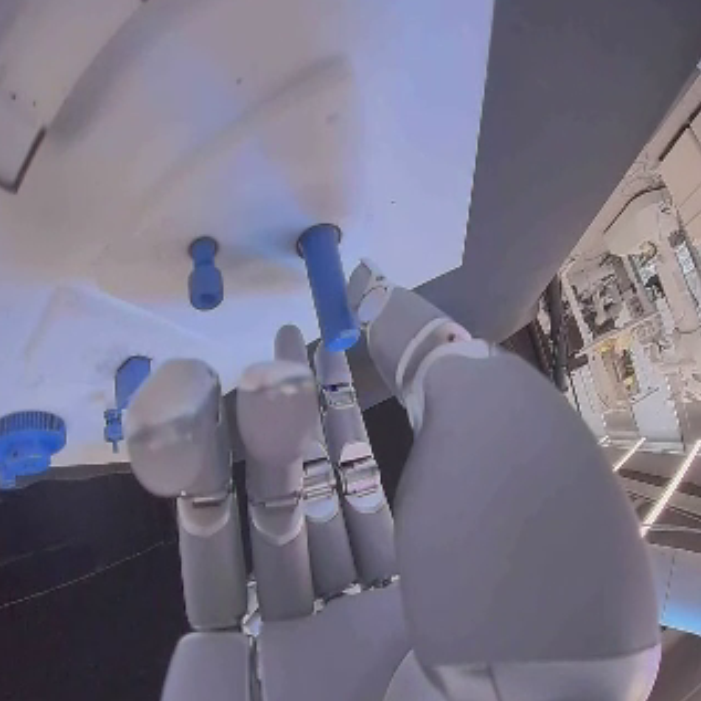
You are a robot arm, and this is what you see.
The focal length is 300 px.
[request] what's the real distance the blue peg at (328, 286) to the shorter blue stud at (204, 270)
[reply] 4.8 cm
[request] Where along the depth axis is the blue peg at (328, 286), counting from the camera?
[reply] 12.3 cm
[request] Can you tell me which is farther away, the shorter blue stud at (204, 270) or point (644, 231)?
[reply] point (644, 231)
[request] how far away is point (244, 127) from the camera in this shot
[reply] 8.3 cm
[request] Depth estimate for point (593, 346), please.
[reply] 219.7 cm
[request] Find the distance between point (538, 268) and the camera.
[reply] 29.2 cm
